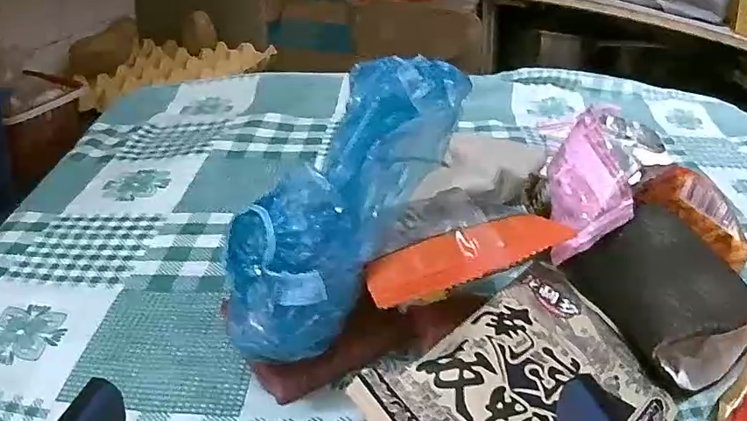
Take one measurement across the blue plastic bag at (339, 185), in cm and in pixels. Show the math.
Actual span ≈ 12.3 cm
Edge pixels: (240, 352), (416, 57)
Span in the image = √((416 - 240)² + (352 - 57)²) = 344 px
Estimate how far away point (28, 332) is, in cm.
22.7
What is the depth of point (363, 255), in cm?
18.5
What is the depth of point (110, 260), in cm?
28.0
